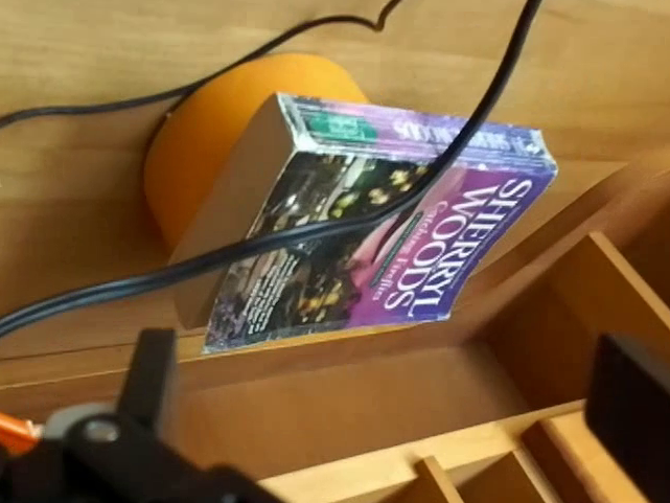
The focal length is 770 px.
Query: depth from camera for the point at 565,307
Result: 642 mm.
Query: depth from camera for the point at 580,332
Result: 637 mm.
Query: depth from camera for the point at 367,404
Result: 575 mm.
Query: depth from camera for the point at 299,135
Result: 277 mm.
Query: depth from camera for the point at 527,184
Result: 380 mm.
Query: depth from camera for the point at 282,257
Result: 312 mm.
